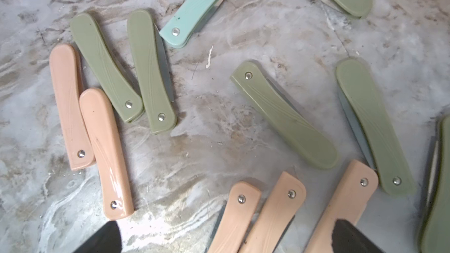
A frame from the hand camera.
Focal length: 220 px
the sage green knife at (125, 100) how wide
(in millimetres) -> 20 millimetres
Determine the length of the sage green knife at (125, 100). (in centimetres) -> 9.8 centimetres
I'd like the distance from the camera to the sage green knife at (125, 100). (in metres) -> 0.181 metres
